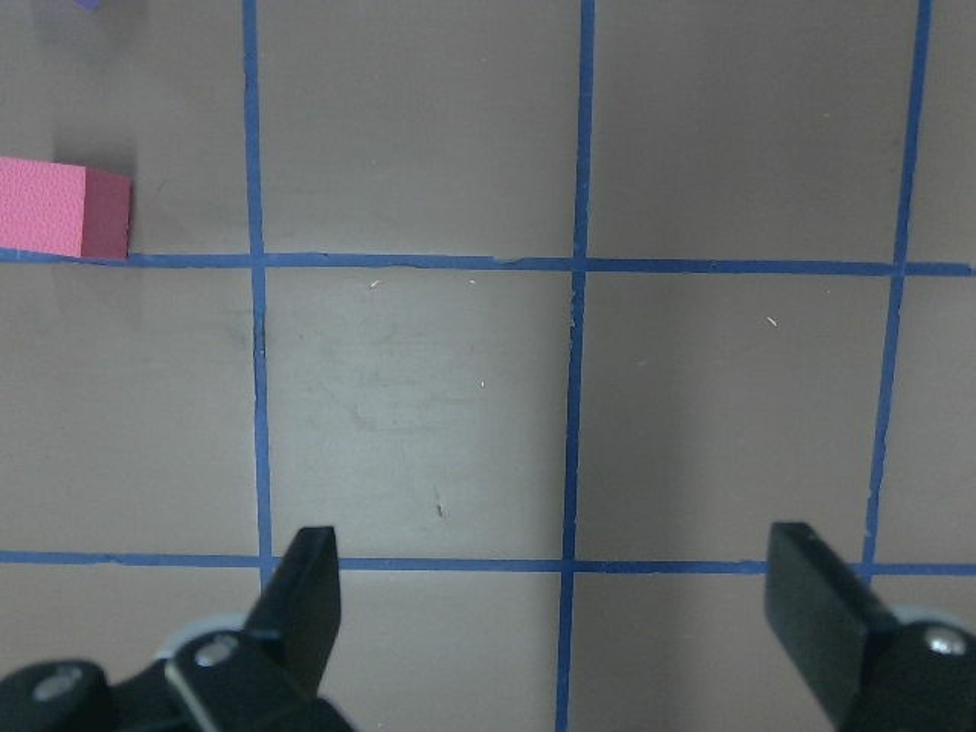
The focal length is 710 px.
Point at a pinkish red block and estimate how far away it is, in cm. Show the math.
Location: (58, 209)
Endpoints: (58, 253), (68, 165)
Size in the image = sqrt((68 - 58)^2 + (253 - 165)^2) = 89 px
True size ≈ 5.8 cm
Depth = focal length * true size / size in the image = 710 * 5.8 / 89 = 46.3 cm
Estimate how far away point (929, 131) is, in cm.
51.9
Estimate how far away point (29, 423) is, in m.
0.547
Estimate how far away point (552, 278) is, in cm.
53.4
